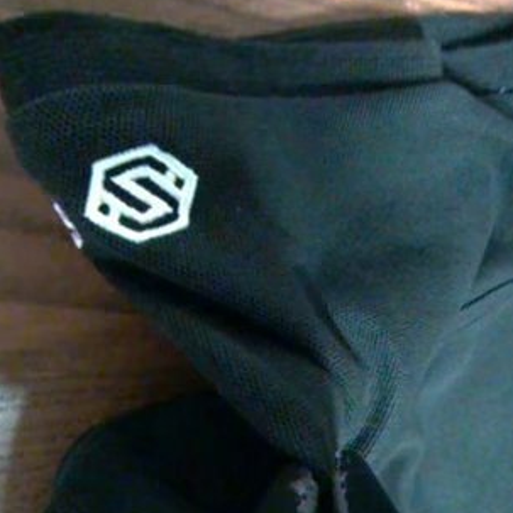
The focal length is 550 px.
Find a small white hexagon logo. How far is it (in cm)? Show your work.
Pixel: (143, 183)
Edge pixels: (90, 184), (192, 201)
Apparent size = √((192 − 90)² + (201 − 184)²) = 103 px
Actual size ≈ 2.1 cm
Depth = focal length × actual size / apparent size = 550 × 2.1 / 103 = 11.2 cm
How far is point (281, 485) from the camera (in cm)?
7.7
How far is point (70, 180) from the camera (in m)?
0.11
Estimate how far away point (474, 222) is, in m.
0.15
